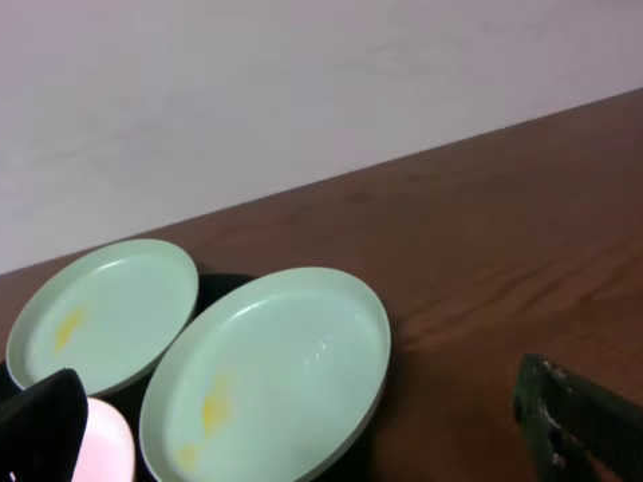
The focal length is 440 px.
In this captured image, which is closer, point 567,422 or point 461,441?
point 567,422

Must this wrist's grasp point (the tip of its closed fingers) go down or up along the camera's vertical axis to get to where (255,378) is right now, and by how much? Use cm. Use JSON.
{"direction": "down", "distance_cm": 6.7}

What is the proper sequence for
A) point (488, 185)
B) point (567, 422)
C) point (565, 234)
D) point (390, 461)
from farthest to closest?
point (488, 185)
point (565, 234)
point (390, 461)
point (567, 422)

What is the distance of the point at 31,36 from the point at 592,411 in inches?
24.02

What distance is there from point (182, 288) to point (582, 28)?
0.588 metres

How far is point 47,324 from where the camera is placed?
404 millimetres

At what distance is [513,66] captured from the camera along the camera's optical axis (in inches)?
23.07

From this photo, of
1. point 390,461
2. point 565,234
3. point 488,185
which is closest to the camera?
point 390,461

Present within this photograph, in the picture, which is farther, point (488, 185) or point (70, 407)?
point (488, 185)

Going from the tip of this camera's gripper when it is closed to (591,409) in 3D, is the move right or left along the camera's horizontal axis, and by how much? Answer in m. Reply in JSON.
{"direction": "right", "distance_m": 0.053}

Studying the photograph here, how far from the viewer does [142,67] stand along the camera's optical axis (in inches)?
20.04

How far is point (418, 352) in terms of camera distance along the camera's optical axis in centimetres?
32.5

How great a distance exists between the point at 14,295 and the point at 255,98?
0.415 meters

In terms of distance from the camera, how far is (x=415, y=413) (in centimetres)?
28.4

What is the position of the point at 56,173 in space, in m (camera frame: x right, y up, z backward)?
(-0.354, 0.090, -0.551)

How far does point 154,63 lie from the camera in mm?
509

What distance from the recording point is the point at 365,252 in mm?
450

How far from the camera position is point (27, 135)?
521 millimetres

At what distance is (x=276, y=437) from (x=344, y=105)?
1.408ft

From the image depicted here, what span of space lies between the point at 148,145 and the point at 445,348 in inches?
17.44

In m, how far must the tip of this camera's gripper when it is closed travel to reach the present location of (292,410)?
0.210

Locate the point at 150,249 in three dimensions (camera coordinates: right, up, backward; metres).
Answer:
(-0.185, -0.010, -0.457)

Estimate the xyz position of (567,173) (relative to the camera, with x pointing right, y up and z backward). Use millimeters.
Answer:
(264, 73, -489)

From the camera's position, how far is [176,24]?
49.4cm

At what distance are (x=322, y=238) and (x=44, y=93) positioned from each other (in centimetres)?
38.3

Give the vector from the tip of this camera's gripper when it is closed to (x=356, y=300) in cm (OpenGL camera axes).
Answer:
(3.3, -1.0, -23.0)
